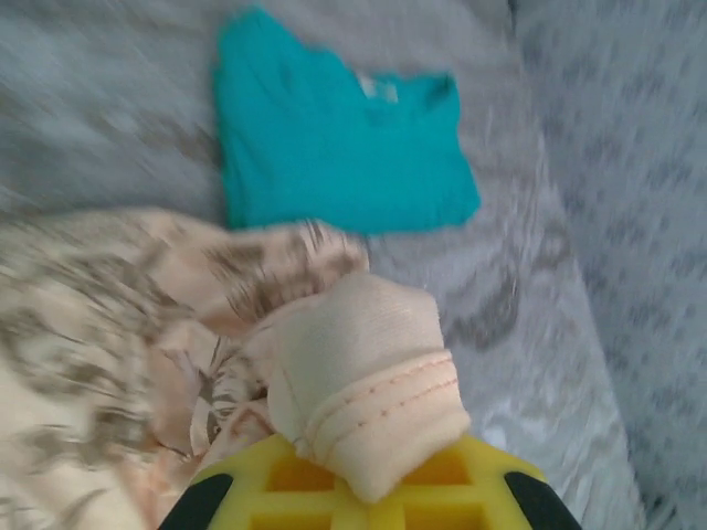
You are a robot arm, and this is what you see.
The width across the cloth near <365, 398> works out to 1.2 inches.
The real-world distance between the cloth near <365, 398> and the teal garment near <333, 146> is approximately 10.8 inches.
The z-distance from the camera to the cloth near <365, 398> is 2.5 inches.
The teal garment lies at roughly 12.4 inches from the camera.
